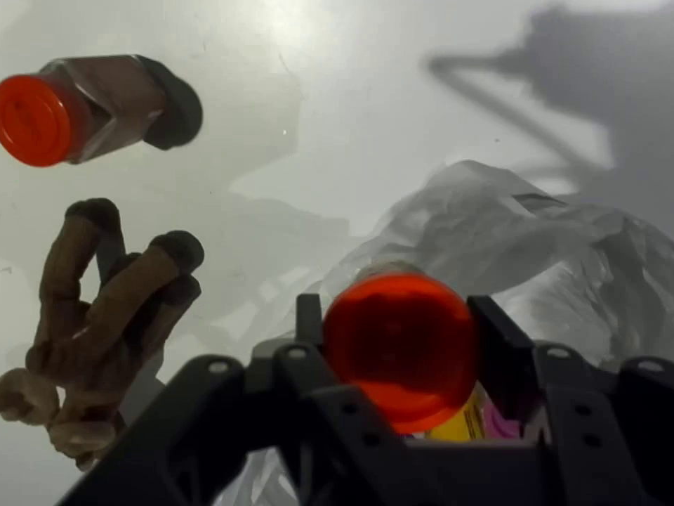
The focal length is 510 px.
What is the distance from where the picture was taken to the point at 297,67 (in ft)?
1.025

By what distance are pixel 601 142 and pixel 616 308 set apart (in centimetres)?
10.4

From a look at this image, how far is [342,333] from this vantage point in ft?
0.531

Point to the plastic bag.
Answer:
[454, 225]

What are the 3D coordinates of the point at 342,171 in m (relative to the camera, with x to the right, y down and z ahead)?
(0.003, -0.052, 0.333)

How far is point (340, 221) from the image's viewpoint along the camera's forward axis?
0.346m

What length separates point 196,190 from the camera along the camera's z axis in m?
0.352

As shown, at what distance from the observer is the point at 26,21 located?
0.323 m

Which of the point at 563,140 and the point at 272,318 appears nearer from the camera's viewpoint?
the point at 563,140

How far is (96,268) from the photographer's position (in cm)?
38.9

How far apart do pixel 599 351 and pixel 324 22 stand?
27.2 cm

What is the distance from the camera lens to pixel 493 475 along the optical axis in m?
0.090

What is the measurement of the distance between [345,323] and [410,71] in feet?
0.644

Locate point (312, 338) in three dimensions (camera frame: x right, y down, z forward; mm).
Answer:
(-6, 22, 133)

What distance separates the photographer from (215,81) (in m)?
0.322

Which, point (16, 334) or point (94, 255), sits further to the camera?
point (16, 334)

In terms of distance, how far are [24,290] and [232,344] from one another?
18.0cm

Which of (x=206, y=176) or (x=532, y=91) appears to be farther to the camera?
(x=206, y=176)
